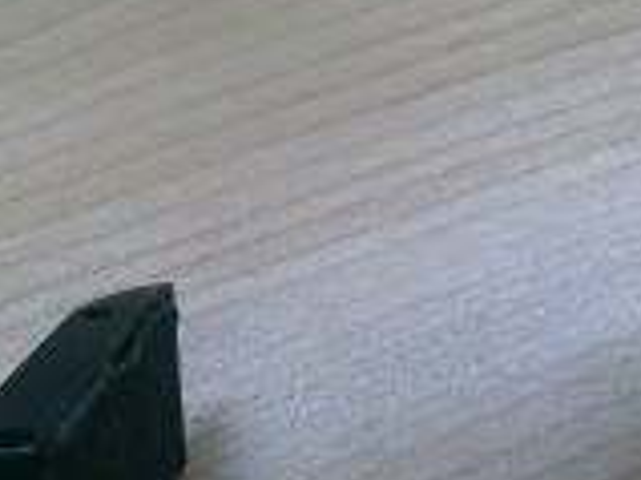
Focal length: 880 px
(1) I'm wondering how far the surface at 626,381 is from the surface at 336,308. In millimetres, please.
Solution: approx. 39 millimetres
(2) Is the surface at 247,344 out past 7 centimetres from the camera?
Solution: yes
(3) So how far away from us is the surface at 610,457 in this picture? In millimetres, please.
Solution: approx. 103 millimetres
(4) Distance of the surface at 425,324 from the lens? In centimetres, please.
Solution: approx. 11.4 centimetres
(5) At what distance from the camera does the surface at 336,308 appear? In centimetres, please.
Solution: approx. 11.6 centimetres
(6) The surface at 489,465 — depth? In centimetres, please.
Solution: approx. 10.3 centimetres
